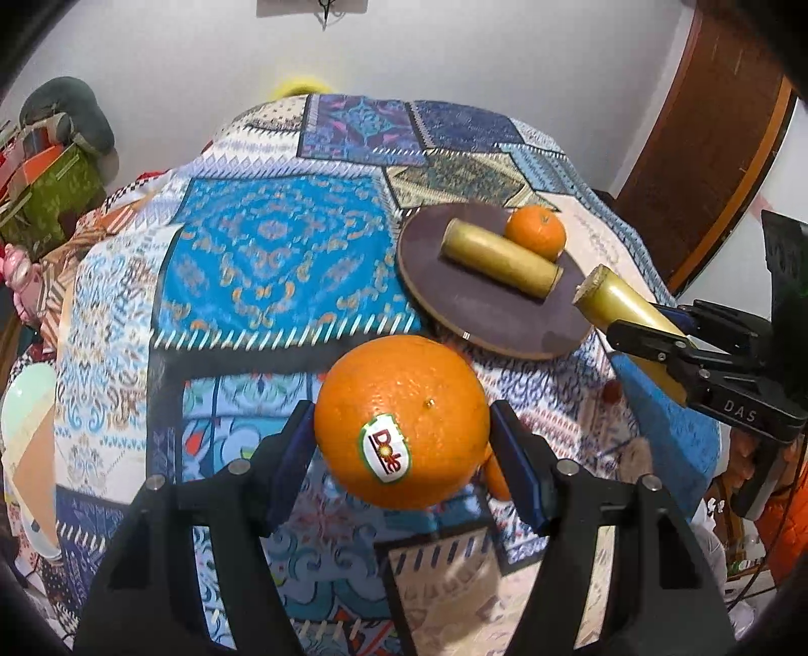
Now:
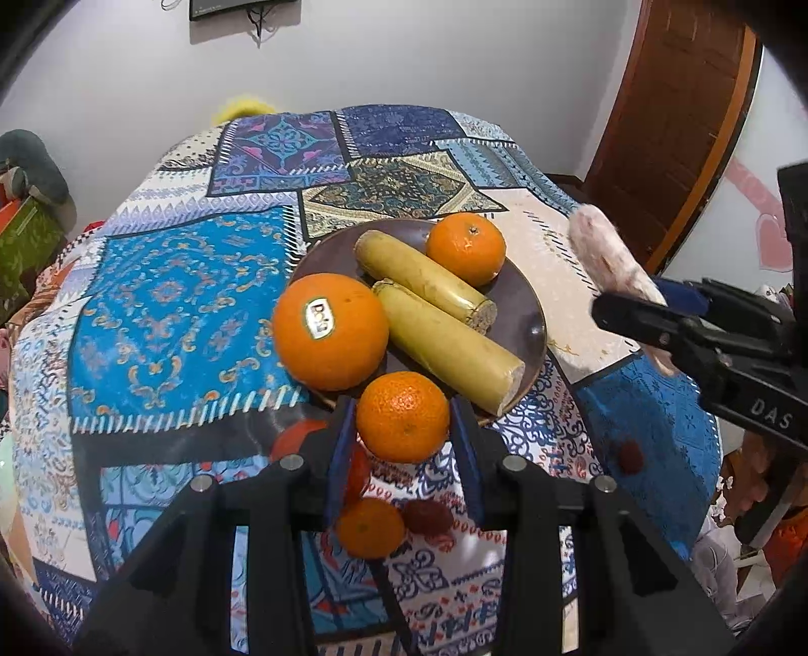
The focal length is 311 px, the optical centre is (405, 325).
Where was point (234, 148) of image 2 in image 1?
[320, 119]
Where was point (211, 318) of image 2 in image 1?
[325, 255]
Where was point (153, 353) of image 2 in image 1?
[261, 279]
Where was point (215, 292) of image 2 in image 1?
[326, 235]
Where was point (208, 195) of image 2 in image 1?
[298, 156]
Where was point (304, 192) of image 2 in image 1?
[388, 169]
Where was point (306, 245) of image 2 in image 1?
[399, 212]
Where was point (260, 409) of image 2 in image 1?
[378, 332]
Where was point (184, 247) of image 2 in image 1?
[281, 196]
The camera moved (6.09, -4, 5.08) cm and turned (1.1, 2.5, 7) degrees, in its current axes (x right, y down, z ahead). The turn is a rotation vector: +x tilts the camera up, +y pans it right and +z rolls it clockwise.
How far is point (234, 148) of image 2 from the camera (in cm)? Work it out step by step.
Match in image 1: (320, 119)
Lens distortion: too large to triangulate
Depth by eye: about 35.7 cm
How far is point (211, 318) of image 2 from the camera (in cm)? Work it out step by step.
Match in image 1: (325, 255)
Lens distortion: too large to triangulate
Depth by eye: about 20.3 cm
